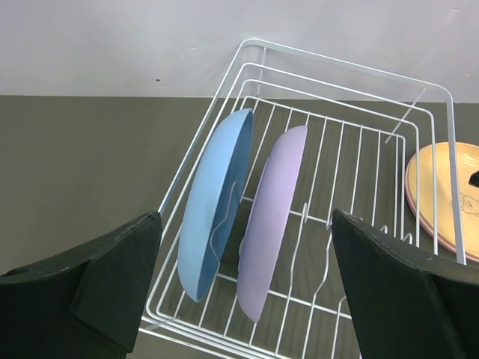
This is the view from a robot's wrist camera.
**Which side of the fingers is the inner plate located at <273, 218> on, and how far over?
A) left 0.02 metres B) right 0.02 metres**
B

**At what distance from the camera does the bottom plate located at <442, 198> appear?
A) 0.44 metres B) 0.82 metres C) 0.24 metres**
A

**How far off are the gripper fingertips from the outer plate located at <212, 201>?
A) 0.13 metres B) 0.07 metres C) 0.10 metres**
B

